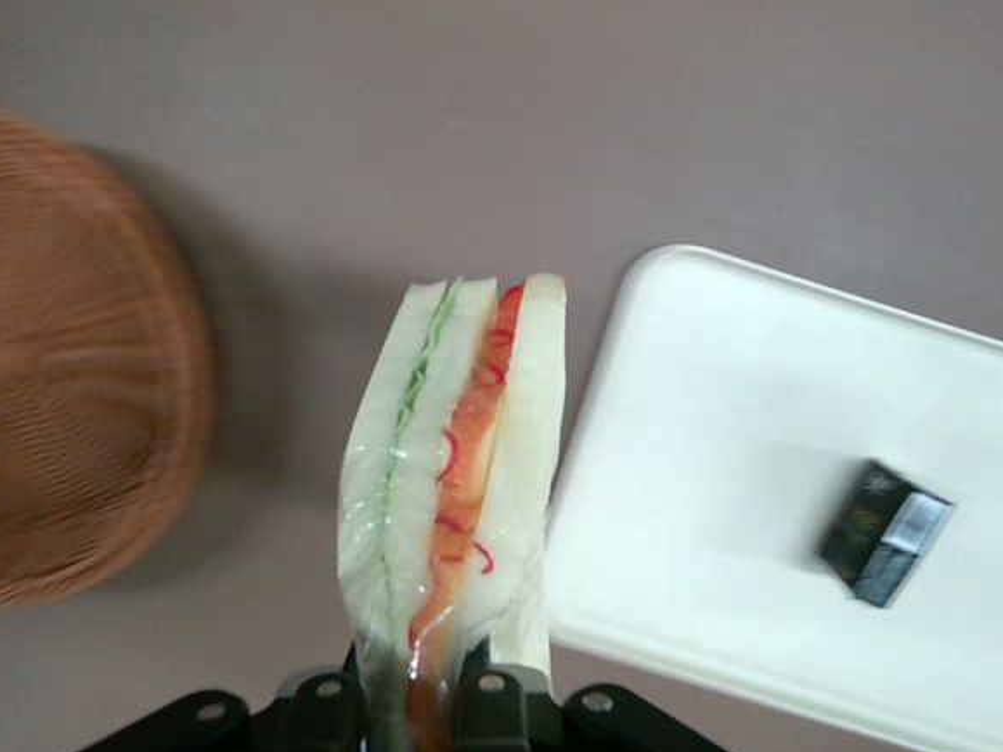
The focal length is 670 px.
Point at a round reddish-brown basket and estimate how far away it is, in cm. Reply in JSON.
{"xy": [84, 356], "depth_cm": 41.8}
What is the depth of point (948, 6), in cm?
36.8
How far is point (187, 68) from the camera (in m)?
0.399
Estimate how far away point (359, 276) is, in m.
0.415
